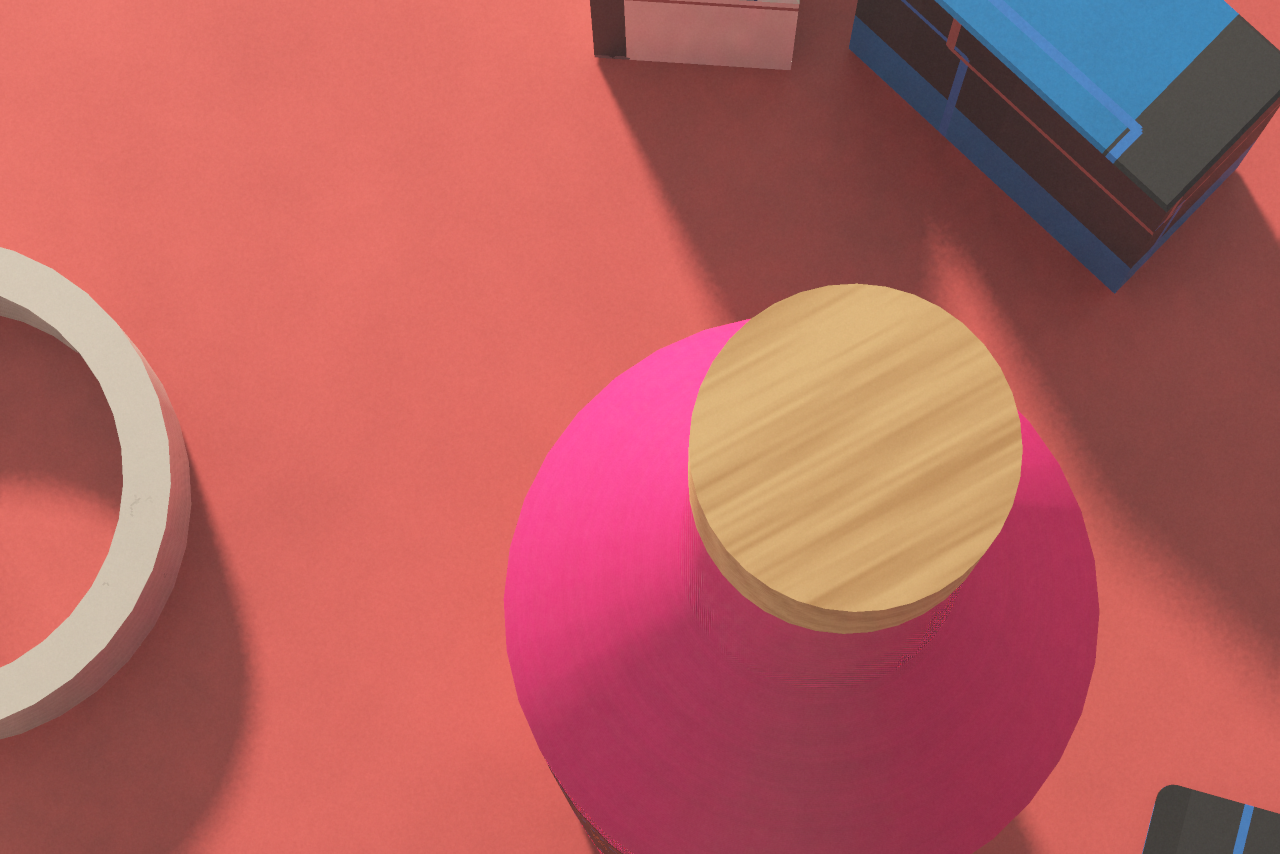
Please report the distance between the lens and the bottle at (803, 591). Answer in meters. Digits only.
0.268

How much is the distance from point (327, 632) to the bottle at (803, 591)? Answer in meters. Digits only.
0.312

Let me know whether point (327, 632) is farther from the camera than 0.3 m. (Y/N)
Y

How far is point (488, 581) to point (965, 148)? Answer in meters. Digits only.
0.124

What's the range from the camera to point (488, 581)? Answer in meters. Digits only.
0.572

